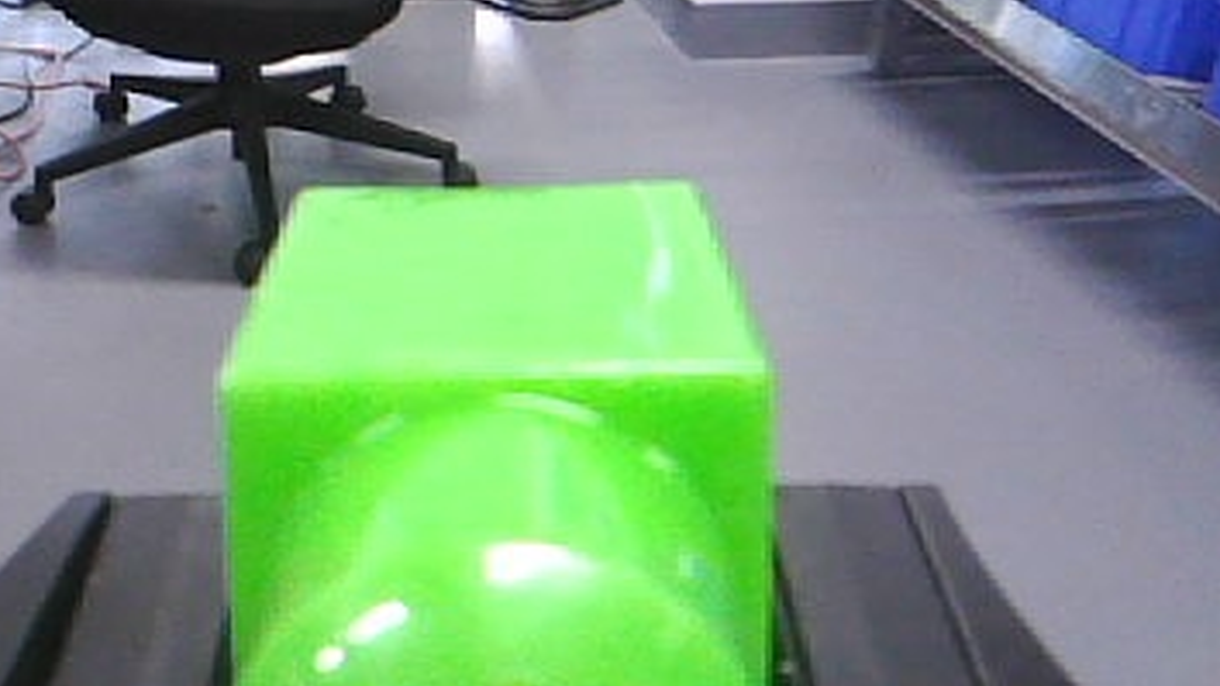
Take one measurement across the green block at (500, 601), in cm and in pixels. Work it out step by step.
Physical size ≈ 2.8 cm
Edges: (229, 601), (773, 601)
Size in the image = 773 − 229 = 544 px
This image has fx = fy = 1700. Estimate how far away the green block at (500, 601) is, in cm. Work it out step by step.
Distance = focal length × physical size ÷ size in the image = 1700 × 2.8 ÷ 544 = 8.8 cm
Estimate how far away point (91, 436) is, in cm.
209.3
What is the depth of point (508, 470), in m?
0.084
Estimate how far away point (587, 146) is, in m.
3.028
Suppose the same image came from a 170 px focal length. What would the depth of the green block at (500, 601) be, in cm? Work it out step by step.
Distance = focal length × physical size ÷ size in the image = 170 × 2.8 ÷ 544 = 0.9 cm
